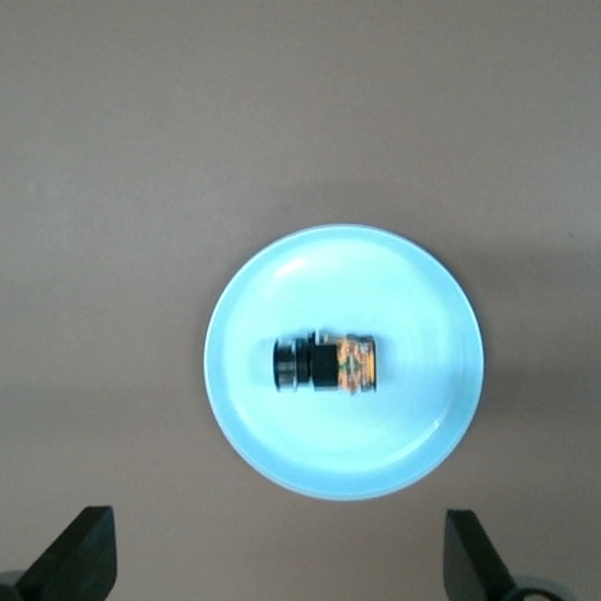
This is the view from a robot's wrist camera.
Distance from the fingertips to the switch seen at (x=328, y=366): 0.201 metres.
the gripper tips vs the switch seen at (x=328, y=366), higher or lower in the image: Lower.
